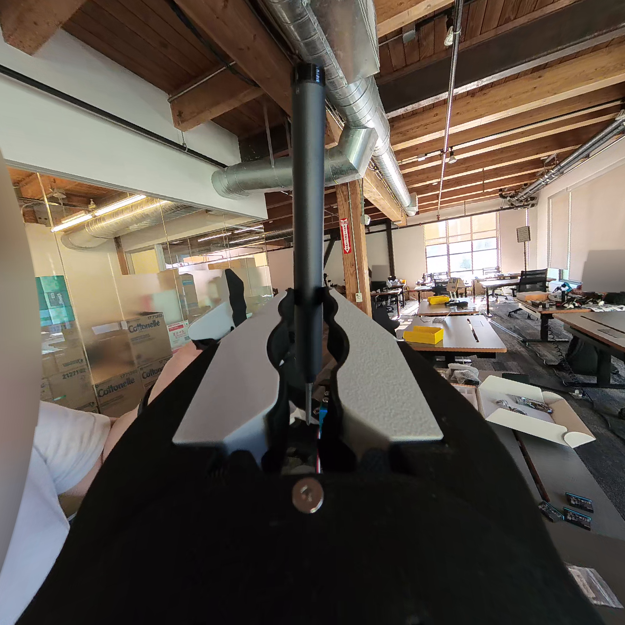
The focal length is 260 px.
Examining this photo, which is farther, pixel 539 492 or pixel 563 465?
pixel 563 465

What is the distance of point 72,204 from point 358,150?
2568mm

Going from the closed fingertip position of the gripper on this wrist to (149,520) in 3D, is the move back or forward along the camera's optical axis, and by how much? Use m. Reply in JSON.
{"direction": "back", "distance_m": 0.106}

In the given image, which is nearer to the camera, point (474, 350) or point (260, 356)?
point (260, 356)

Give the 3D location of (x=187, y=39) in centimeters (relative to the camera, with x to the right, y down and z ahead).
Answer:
(-100.5, -218.3, 210.0)

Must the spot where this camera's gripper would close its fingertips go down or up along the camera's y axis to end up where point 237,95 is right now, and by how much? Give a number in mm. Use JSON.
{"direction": "up", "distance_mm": 1950}

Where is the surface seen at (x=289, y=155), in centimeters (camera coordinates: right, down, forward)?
(-30.2, -206.9, 344.7)

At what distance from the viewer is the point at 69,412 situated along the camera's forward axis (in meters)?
0.402

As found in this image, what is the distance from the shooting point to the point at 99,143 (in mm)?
2084

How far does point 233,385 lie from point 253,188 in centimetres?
341.0

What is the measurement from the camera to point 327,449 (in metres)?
0.204

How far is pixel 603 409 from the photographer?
92.94 inches

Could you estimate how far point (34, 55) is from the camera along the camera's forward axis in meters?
1.748

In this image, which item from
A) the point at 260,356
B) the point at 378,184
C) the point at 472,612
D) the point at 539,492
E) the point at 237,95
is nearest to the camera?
the point at 472,612

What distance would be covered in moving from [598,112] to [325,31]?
15.716 feet

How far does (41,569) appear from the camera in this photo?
0.287m

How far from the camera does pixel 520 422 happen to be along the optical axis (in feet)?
3.488

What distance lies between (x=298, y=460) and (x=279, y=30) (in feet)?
9.285

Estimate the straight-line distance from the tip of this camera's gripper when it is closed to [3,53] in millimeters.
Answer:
2880

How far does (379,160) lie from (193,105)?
219.9 cm

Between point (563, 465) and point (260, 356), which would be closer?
point (260, 356)

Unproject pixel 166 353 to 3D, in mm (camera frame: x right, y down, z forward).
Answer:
(-1453, 408, 2616)

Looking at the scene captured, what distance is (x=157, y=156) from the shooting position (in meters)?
2.533

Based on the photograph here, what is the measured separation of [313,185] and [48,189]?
10.128 ft

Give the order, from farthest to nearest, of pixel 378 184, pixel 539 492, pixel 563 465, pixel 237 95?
1. pixel 378 184
2. pixel 237 95
3. pixel 563 465
4. pixel 539 492

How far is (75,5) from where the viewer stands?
1.479m

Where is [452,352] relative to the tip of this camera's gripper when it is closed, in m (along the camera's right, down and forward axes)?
(1.144, 0.339, 1.990)
